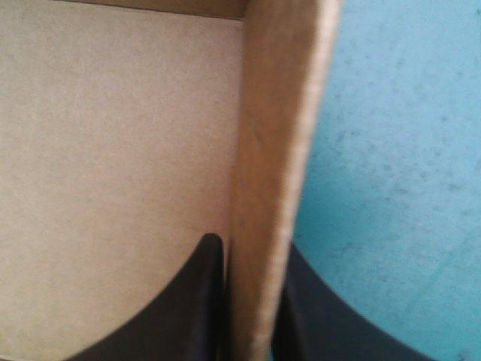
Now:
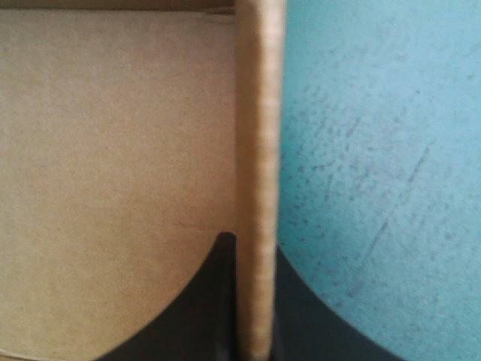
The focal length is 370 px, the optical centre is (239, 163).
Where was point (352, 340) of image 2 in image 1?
on the gripper
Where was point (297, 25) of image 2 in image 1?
out of view
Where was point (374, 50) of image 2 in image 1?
out of view
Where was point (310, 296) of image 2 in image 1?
on the gripper
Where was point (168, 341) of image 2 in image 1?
on the gripper
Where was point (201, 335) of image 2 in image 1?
on the gripper
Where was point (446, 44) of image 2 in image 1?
out of view
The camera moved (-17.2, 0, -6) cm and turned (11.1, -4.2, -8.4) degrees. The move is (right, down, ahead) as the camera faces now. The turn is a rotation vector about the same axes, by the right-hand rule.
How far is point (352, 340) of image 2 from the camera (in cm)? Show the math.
Match in image 1: it moves with the camera, so can't triangulate
Depth by eye ≈ 6.5 cm
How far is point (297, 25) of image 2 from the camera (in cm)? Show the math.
Match in image 1: out of view, so can't triangulate
Depth by eye ≈ 26.7 cm
